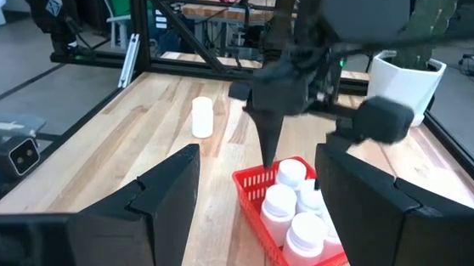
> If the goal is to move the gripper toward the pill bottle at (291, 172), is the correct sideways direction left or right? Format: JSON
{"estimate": "right"}
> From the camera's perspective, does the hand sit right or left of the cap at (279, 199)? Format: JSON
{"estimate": "left"}
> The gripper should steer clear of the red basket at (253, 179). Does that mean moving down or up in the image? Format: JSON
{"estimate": "up"}
